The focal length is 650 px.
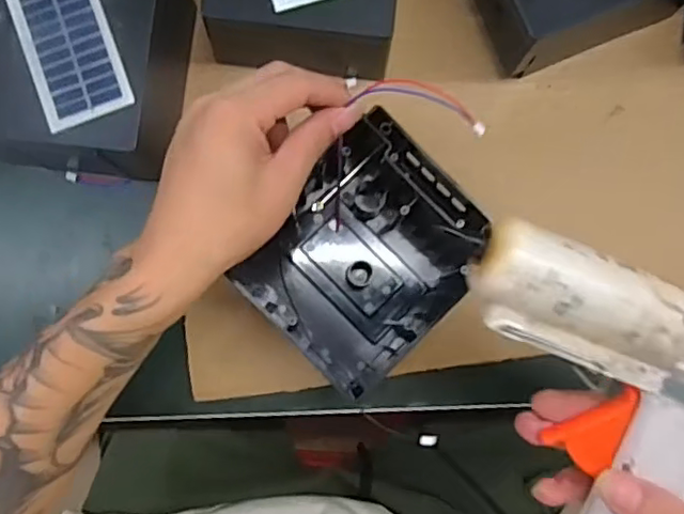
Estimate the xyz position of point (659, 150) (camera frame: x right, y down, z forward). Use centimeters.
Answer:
(23.0, -7.7, 47.0)

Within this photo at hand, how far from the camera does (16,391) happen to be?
32.8 cm

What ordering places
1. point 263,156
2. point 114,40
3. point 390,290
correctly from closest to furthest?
1. point 263,156
2. point 114,40
3. point 390,290

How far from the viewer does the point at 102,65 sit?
0.377 meters

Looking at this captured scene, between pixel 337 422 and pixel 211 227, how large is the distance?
0.544 m

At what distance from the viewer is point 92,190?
17.61 inches

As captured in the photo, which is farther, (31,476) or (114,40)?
(114,40)

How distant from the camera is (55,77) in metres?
0.376

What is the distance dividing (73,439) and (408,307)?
0.222 meters

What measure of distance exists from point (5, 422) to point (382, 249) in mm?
248

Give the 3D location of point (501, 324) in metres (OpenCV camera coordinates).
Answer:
(0.070, 0.030, 0.284)

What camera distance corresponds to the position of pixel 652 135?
46.9 cm

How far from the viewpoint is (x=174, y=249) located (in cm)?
32.7

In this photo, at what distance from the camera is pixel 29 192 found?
0.442 m

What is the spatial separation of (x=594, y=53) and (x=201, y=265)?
0.328m

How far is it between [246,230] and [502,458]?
384mm

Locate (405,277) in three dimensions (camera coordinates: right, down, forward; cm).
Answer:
(4.3, 1.4, 44.4)

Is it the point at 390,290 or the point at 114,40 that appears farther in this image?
the point at 390,290

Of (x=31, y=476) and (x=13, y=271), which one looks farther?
(x=13, y=271)

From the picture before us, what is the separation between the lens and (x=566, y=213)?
47.2 centimetres

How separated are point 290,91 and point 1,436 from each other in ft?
0.745

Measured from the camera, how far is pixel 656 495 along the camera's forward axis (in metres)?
0.308

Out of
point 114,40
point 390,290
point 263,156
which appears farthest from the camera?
point 390,290
